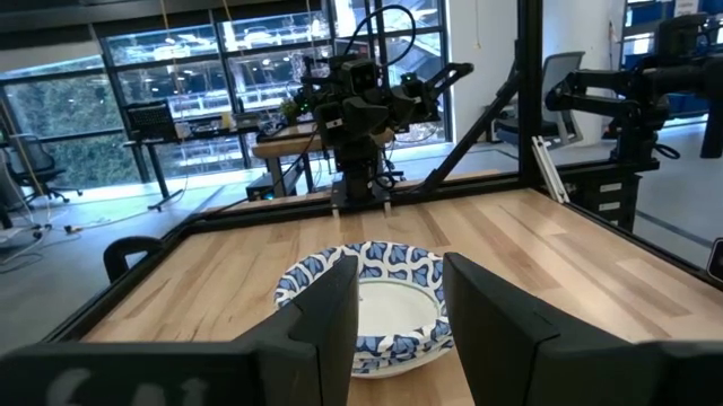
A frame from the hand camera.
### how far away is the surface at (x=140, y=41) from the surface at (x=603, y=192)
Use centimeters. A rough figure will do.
Best guess: 483 cm.

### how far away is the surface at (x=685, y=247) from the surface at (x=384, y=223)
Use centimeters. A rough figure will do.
Best guess: 224 cm.

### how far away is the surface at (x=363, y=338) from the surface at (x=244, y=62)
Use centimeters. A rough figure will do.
Best guess: 451 cm.

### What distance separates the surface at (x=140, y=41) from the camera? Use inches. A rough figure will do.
160 in, roughly.

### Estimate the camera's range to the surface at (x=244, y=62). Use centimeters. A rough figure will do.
It's roughly 418 cm from the lens.

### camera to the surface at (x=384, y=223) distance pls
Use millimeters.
Approximately 680 mm.

